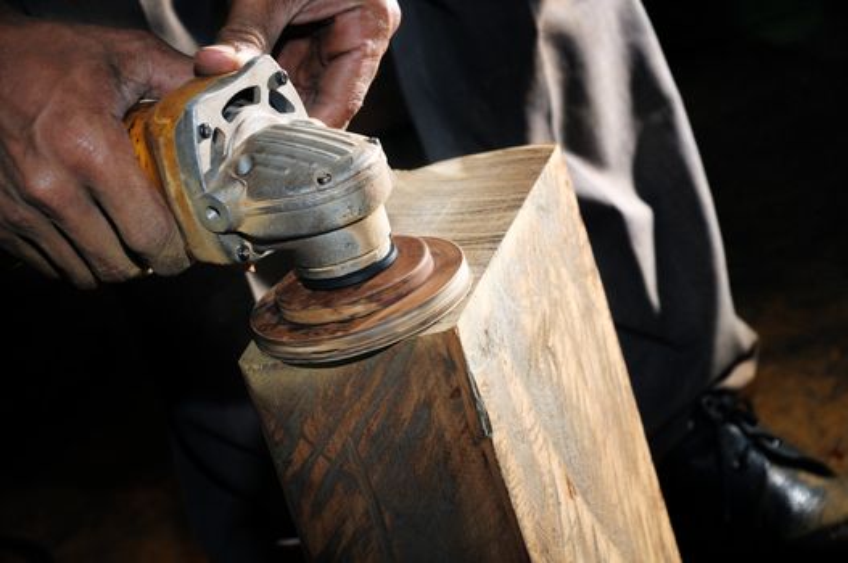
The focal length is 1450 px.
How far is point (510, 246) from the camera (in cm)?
72.8
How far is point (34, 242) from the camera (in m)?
0.79
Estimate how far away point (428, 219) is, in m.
0.79
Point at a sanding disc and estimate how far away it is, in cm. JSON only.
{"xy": [362, 306], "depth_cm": 65.3}
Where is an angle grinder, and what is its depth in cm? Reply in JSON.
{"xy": [296, 211], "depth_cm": 64.4}
